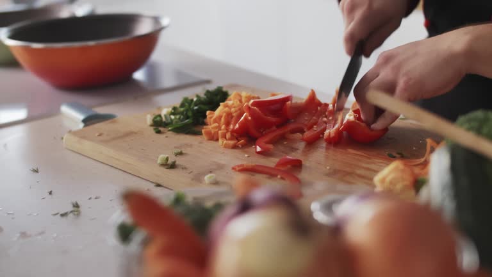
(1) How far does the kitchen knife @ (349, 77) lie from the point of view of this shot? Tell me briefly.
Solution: It's roughly 3.9 feet from the lens.
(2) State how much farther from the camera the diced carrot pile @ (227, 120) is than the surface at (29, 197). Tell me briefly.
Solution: Depth difference is 0.6 feet.
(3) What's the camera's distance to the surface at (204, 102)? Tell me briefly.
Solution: Around 4.4 feet.
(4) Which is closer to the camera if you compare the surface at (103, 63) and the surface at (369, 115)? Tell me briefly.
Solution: The surface at (369, 115) is closest.
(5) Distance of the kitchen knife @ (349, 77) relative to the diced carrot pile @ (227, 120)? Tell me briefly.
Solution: ~0.6 feet
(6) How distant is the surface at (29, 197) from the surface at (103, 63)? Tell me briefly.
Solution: Straight line: 1.6 feet.
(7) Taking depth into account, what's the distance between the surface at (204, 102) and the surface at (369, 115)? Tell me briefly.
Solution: About 0.9 feet.
